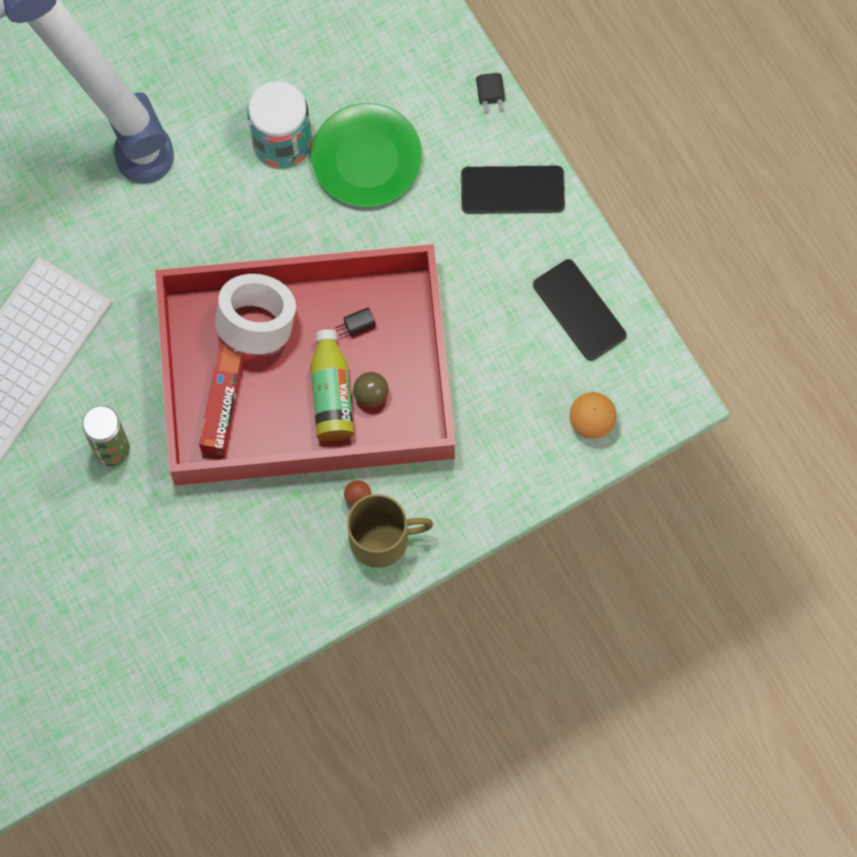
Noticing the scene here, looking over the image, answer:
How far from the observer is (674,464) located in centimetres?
446.9

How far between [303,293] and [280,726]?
845 millimetres

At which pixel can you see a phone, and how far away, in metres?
(512, 189), 3.890 metres

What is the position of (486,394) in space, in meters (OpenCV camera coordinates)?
(0.083, -0.049, 3.811)

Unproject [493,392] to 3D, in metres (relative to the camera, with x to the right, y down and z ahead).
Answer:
(0.093, -0.052, 3.812)

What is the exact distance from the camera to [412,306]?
151.41 inches

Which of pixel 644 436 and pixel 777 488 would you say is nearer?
pixel 644 436

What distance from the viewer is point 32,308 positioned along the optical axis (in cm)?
383.2

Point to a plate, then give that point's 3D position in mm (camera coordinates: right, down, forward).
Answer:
[366,154], at (-91, -403, 3911)

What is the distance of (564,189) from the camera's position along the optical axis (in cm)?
389.1

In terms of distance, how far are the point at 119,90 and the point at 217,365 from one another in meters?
0.42

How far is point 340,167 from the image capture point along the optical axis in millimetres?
3906

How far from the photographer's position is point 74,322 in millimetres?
3826

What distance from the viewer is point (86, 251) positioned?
3.88 meters

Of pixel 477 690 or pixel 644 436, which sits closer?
pixel 644 436

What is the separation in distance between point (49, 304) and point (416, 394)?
547 mm

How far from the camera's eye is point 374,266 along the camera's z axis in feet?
12.58

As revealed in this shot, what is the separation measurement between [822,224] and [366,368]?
112.1 centimetres
